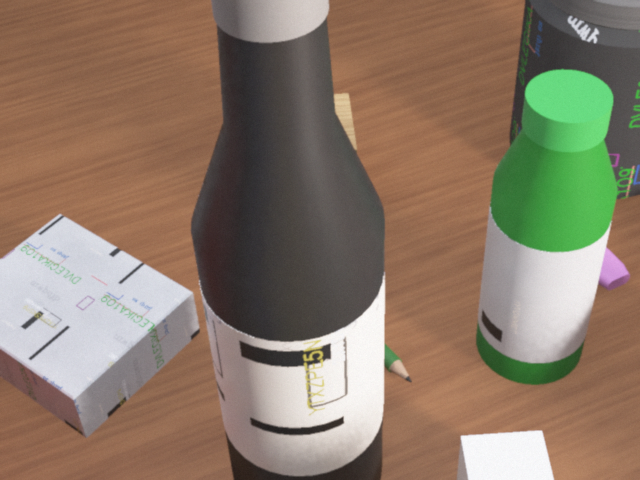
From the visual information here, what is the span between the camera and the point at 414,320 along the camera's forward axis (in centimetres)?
48.0

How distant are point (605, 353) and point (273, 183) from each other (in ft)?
0.74

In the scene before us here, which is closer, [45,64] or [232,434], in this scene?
[232,434]

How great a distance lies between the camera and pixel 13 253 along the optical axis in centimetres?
47.8

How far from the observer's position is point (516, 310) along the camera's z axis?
1.388ft

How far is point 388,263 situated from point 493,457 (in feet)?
0.44

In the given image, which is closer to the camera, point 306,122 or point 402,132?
point 306,122

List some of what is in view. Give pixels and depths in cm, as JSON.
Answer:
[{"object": "box", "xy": [86, 323], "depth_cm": 44.8}]

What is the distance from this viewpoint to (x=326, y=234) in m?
0.30

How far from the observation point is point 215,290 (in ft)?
1.06

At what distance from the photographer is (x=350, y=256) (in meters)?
0.31

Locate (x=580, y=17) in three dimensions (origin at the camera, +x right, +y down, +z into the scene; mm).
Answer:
(112, -96, 461)

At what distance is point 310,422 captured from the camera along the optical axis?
0.36m

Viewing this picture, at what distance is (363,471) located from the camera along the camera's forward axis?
39.5 centimetres

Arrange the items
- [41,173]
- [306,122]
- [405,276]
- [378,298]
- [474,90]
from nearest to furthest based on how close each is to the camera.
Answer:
[306,122] < [378,298] < [405,276] < [41,173] < [474,90]

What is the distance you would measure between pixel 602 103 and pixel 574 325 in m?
0.10

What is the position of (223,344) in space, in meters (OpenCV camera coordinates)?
(-0.031, 0.033, 0.342)

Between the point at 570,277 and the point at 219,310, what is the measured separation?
14.7 centimetres
